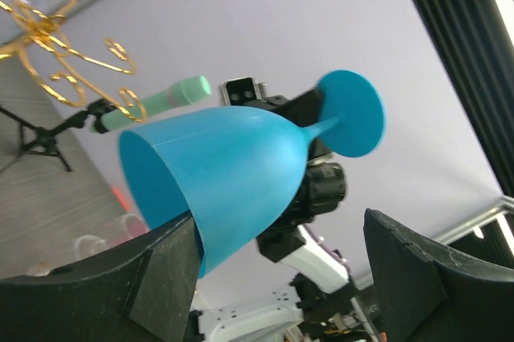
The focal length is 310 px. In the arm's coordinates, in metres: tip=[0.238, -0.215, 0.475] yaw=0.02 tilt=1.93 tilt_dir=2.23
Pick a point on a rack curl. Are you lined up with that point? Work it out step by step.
Rack curl: pixel (41, 25)
Going straight down, the gripper lands at: (232, 241)
Gap right in the image ≈ -0.247 m
Gap up in the image ≈ 0.174 m
Image right, in the arm's axes = (cos(yaw), sin(yaw)) = (cos(0.02), sin(0.02)) = (1.000, 0.020)
Image up, in the arm's axes = (-sin(yaw), cos(yaw)) = (-0.020, 1.000)
Move = gap right * image right + gap up * image up = -0.247 * (1.000, 0.020) + 0.174 * (-0.020, 1.000) = (-0.250, 0.169) m
Target = tip + move = (0.238, -0.215) + (-0.250, 0.169) = (-0.012, -0.046) m
Length of the move = sqrt((-0.250)^2 + 0.169^2) = 0.302 m
Lined up (within 0.02 m)? 0.302 >= 0.02, so no
